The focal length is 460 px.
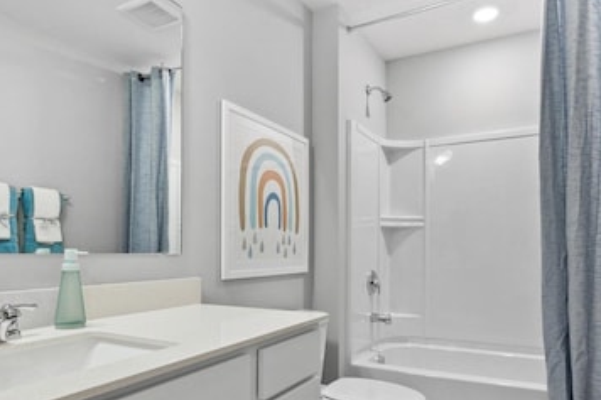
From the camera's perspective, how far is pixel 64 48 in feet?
4.48

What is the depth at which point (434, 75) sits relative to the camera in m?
3.29

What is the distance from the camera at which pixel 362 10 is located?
109 inches

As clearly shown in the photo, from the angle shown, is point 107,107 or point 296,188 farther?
point 296,188

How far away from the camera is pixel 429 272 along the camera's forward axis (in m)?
3.11

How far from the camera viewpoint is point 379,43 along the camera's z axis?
319 centimetres

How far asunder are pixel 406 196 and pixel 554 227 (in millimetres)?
1276

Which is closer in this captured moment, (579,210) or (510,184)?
(579,210)

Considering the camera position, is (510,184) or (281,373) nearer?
(281,373)

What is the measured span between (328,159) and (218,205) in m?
0.87

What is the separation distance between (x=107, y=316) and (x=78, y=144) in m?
0.51

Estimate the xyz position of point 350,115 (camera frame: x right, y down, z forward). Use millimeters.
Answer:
(302, -487, 2782)

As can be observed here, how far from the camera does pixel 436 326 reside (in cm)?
301

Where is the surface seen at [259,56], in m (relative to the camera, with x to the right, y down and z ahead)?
(-0.19, -0.66, 2.24)

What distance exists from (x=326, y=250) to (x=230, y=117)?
0.95 metres

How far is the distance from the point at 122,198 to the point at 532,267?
2439 mm

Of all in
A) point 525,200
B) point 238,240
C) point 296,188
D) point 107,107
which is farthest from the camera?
point 525,200

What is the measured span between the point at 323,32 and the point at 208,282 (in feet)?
5.39

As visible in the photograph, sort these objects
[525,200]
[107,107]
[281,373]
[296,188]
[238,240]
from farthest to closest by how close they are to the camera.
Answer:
1. [525,200]
2. [296,188]
3. [238,240]
4. [107,107]
5. [281,373]

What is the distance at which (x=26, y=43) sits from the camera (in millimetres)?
1270

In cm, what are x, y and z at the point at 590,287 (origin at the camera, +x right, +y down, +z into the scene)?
(129, 39, 195)

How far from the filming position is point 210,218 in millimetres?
1855

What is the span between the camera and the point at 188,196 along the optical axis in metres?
1.76
